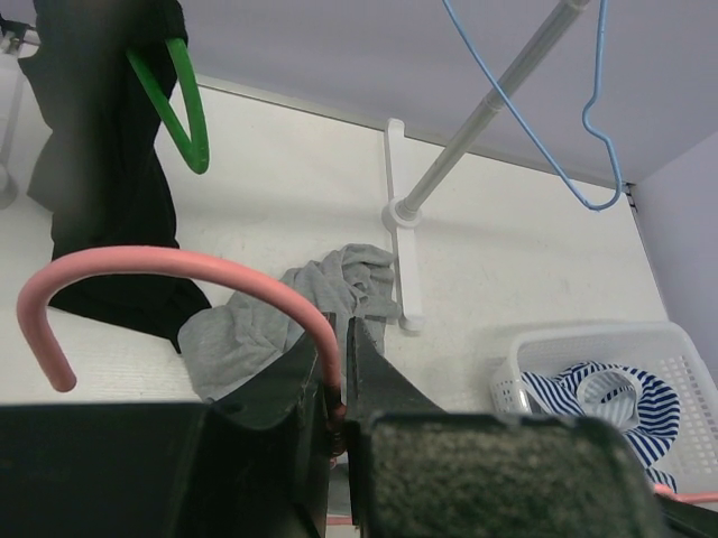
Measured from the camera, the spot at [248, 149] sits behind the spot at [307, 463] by five hundred ninety millimetres.
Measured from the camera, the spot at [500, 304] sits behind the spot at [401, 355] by ninety-seven millimetres.
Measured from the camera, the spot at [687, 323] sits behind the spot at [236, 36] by one hundred ninety-eight millimetres.
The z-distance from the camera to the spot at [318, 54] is six hundred sixty-nine millimetres.
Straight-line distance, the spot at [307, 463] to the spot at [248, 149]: six hundred forty-four millimetres.
